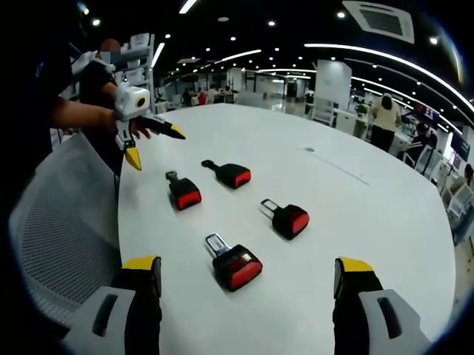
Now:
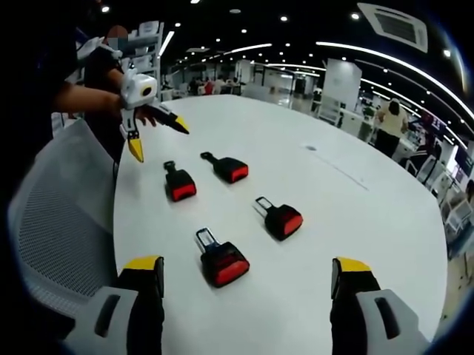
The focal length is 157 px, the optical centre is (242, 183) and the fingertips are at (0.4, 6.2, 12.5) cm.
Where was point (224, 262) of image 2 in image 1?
[236, 265]
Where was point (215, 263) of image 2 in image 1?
[228, 267]
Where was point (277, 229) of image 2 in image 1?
[285, 229]
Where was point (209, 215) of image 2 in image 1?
[216, 221]
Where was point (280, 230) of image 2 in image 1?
[288, 229]
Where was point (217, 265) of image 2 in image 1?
[229, 269]
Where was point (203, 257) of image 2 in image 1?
[214, 262]
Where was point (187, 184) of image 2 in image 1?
[191, 192]
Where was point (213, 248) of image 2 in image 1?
[224, 252]
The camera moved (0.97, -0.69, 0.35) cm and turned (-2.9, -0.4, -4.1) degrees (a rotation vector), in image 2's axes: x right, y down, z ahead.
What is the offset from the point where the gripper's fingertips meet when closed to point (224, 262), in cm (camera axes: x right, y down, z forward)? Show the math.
Match in image 1: (236, 265)
Lens distortion: small
With the camera's turn undone = (236, 265) rotated by (2.9, 0.4, 4.1) degrees = (232, 255)
Shift in x = 232 − 224 = 8 px, too small to triangulate
Estimated depth ≈ 16.8 cm
Right of the camera ≈ -2.1 cm
Down from the camera ≈ 9.3 cm
From the fingertips = (right, down, depth) − fingertips = (-2.1, 9.3, 16.8) − (0.4, 6.2, 12.5) = (-2.5, 3.1, 4.3) cm
Would closing now pinch that exact spot? no
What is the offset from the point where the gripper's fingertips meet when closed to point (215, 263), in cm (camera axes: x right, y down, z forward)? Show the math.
Match in image 1: (228, 267)
Lens distortion: small
With the camera's turn undone = (228, 267) rotated by (2.9, 0.4, 4.1) degrees = (224, 256)
Shift in x = 224 − 215 = 9 px, too small to triangulate
Estimated depth ≈ 16.6 cm
Right of the camera ≈ -3.1 cm
Down from the camera ≈ 9.4 cm
From the fingertips = (right, down, depth) − fingertips = (-3.1, 9.4, 16.6) − (0.4, 6.2, 12.5) = (-3.5, 3.2, 4.1) cm
Would closing now pinch that exact spot? no
